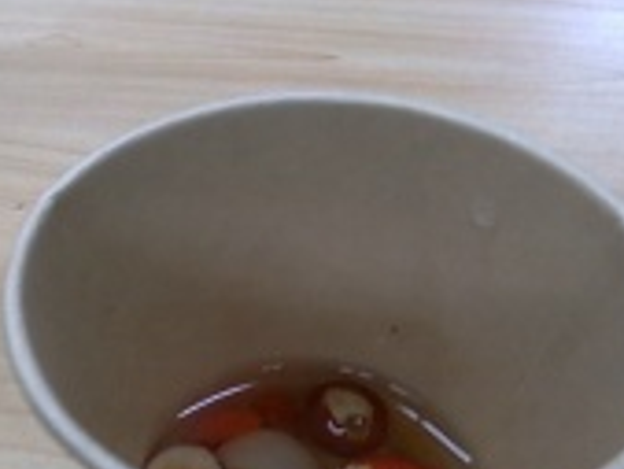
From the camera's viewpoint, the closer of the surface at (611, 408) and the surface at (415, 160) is the surface at (611, 408).
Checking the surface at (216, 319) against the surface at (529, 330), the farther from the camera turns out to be the surface at (216, 319).
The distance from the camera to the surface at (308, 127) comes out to 12cm.
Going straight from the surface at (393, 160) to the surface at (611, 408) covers 5cm.
